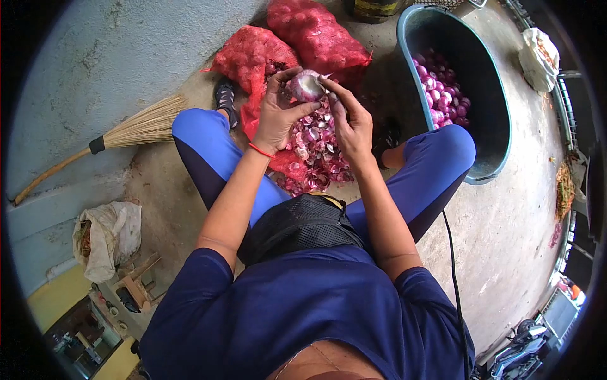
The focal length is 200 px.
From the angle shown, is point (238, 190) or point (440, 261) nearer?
point (238, 190)

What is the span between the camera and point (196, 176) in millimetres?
350

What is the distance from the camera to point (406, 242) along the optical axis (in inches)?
12.36

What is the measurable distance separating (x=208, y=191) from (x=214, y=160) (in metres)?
0.07

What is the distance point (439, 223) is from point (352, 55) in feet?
2.79

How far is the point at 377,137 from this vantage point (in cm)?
71.3

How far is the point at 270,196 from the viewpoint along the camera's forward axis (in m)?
0.42

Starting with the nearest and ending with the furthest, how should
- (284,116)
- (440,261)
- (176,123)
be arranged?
(284,116) < (176,123) < (440,261)

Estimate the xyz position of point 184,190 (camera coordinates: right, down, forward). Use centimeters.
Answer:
(-60.3, -0.1, 84.7)

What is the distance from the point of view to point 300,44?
59.9 cm

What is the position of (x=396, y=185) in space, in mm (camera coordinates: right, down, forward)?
(196, -10, 384)

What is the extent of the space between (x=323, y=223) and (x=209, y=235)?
0.20 metres

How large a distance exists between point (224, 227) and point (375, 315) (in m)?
0.27

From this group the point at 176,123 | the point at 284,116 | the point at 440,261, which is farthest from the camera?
the point at 440,261

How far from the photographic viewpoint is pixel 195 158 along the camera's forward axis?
12.95 inches

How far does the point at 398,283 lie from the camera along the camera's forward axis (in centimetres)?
24.2

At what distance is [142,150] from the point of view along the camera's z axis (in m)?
0.81

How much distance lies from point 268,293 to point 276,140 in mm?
225

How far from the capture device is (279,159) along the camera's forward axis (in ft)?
2.35

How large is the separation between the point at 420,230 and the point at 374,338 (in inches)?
11.13

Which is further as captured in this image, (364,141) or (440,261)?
(440,261)

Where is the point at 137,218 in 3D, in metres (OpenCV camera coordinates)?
(-0.995, 0.168, 0.833)
